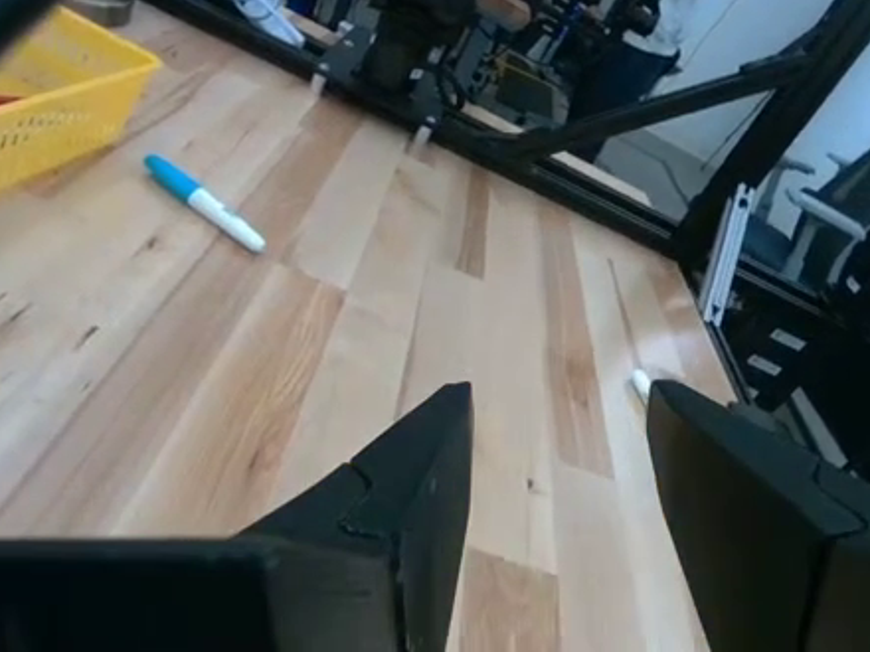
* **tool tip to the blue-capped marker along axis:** 27.3 cm
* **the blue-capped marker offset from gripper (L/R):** left: 20.5 cm
